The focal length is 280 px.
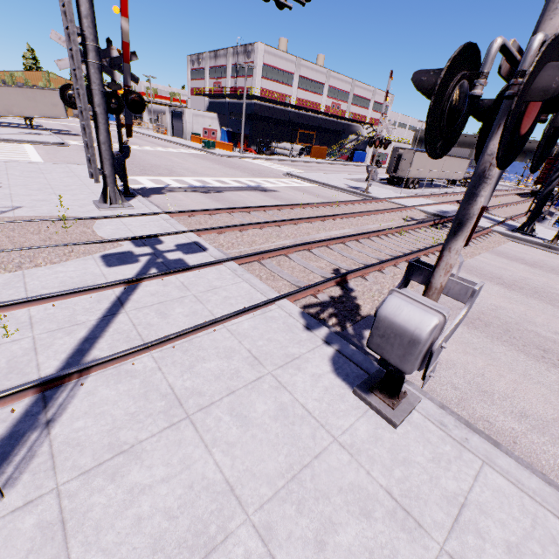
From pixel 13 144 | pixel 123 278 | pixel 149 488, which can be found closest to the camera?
pixel 149 488

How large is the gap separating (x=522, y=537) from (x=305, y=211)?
12878 mm

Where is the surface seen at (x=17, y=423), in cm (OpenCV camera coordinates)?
(-281, 155, 301)

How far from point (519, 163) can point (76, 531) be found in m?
110

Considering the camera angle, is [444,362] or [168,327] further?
[444,362]

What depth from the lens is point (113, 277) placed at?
5.88 meters

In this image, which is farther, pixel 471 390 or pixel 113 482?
pixel 471 390

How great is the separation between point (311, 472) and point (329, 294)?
4.20 m

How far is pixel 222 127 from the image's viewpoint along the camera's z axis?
171ft

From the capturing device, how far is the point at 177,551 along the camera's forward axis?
228 cm

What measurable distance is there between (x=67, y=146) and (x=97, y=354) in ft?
95.5

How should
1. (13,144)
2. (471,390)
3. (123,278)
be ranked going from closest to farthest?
(471,390)
(123,278)
(13,144)

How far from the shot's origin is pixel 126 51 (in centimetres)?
978

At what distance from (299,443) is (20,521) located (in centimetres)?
254

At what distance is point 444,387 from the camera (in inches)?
184

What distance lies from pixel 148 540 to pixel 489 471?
3619 mm

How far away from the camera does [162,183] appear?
15969mm

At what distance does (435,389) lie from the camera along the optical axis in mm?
4590

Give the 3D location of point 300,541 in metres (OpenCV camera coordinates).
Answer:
(0.19, 2.28, 2.44)

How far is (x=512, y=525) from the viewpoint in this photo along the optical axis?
276cm

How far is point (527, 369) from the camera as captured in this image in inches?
212

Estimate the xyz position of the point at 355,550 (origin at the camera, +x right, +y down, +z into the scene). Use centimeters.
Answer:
(66, 236, 243)

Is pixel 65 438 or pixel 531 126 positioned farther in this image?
pixel 65 438
